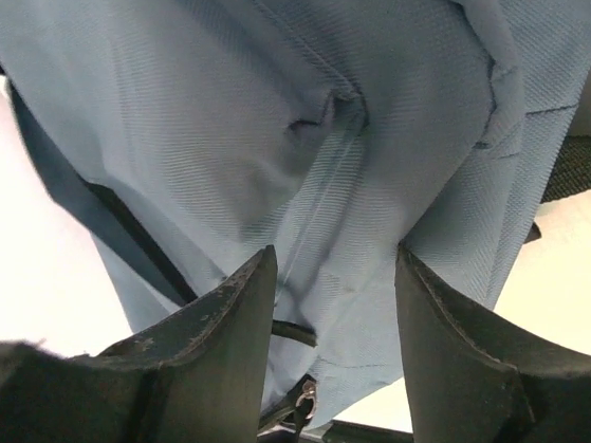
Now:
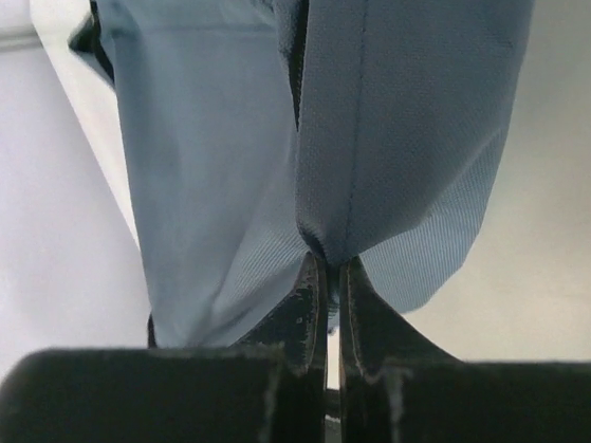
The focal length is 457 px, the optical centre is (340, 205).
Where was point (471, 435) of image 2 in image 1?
on the gripper
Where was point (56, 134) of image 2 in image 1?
[34, 182]
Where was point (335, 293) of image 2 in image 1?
on the gripper
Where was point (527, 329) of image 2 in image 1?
out of view
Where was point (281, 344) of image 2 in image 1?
on the gripper
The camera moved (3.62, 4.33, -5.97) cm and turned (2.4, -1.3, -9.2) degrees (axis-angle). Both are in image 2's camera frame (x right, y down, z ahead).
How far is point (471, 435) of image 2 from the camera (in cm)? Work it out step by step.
In image 1: it moves with the camera, so can't triangulate
Depth ≈ 3.0 cm
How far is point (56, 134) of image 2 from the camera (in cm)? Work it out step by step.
In image 1: (34, 182)
Lens distortion: small
With the camera's turn undone = (34, 182) rotated by (-2.4, 1.3, 9.2) degrees = (56, 154)
Parallax in y = 154 − 134 = 20 px
Pixels from centre = 154 − 205 = -51 px
Depth = (focal length × move down − pixels from centre × move ahead) ÷ parallax = (457 × 4.33 − (-51) × (-5.97)) ÷ 20 = (1978.81 − 304.47) ÷ 20 = 1674.34 ÷ 20 = 83.7 cm
